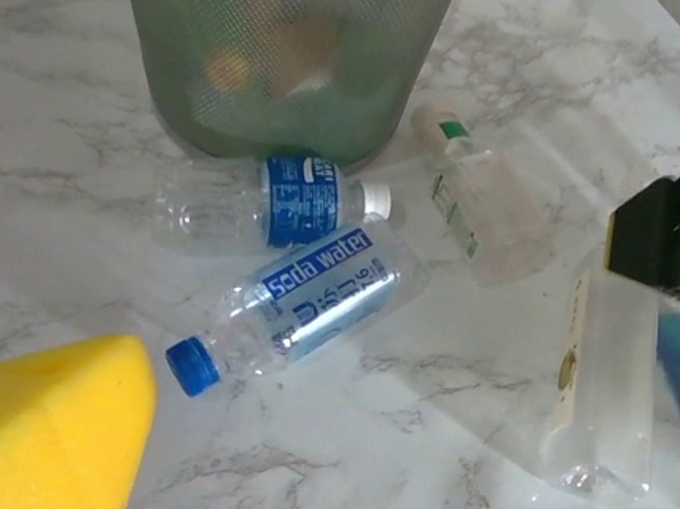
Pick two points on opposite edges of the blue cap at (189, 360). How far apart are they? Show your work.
Real size ≈ 3.1 cm
Edge pixels: (178, 342), (206, 388)
Size in pixels = √((206 − 178)² + (388 − 342)²) = 54 px
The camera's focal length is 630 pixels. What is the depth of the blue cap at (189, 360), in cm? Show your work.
Depth = focal length × real size / size in pixels = 630 × 3.1 / 54 = 36.2 cm
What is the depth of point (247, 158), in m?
0.445
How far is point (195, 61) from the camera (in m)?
0.395
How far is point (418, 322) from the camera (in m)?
0.454
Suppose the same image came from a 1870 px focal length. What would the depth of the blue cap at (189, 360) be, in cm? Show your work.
Depth = focal length × real size / size in pixels = 1870 × 3.1 / 54 = 107.4 cm
